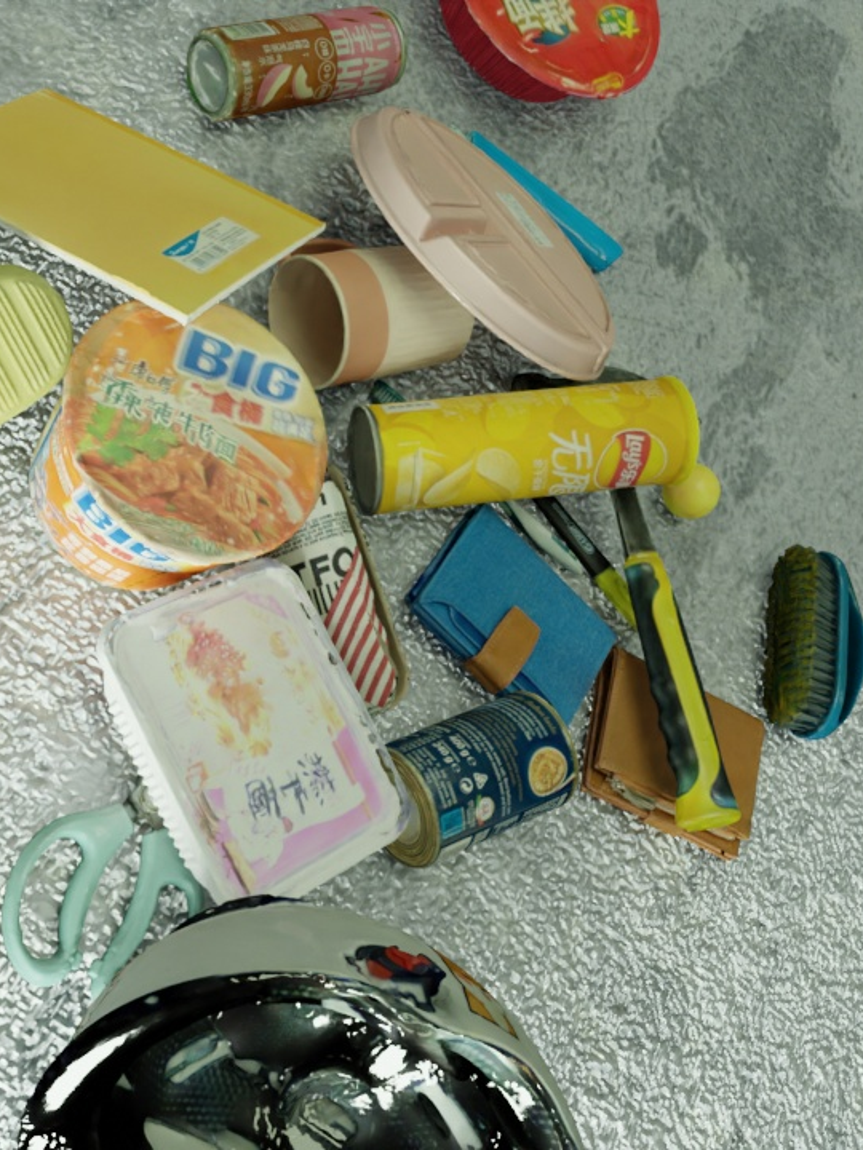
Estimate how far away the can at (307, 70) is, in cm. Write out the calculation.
Opposite edges: (186, 79), (404, 43)
Actual size across the line of sight ≈ 14.6 cm
Apparent size = √((404 − 186)² + (79 − 43)²) = 221 px
Focal length ≈ 1470 px
Depth = focal length × actual size ÷ apparent size = 1470 × 14.6 ÷ 221 = 97.1 cm
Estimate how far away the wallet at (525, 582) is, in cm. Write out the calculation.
Opposite edges: (441, 548), (586, 693)
Actual size across the line of sight ≈ 13.2 cm
Apparent size = √((586 − 441)² + (693 − 548)²) = 205 px
Depth = focal length × actual size ÷ apparent size = 1470 × 13.2 ÷ 205 = 94.7 cm
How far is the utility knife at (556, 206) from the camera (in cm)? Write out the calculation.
Opposite edges: (476, 131), (612, 266)
Actual size across the line of sight ≈ 13.9 cm
Apparent size = √((612 − 476)² + (266 − 131)²) = 192 px
Depth = focal length × actual size ÷ apparent size = 1470 × 13.9 ÷ 192 = 106.4 cm
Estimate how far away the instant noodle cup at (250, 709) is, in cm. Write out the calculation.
Opposite edges: (169, 594), (315, 888)
Actual size across the line of sight ≈ 17.9 cm
Apparent size = √((315 − 169)² + (888 − 594)²) = 328 px
Depth = focal length × actual size ÷ apparent size = 1470 × 17.9 ÷ 328 = 80.2 cm
